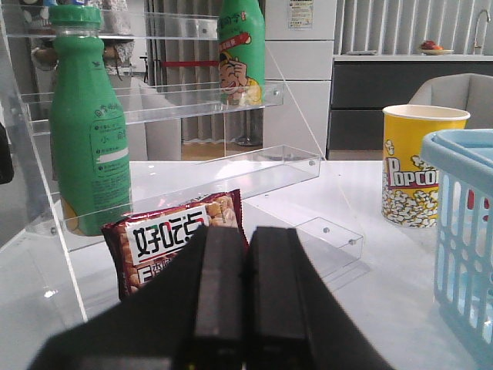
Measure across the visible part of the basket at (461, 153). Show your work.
True size: about 20.5 cm
Edge pixels: (456, 129), (456, 334)
Apparent size = 334 - 129 = 205 px
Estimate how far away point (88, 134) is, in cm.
33.2
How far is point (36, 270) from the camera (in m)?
0.483
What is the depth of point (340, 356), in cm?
6.7
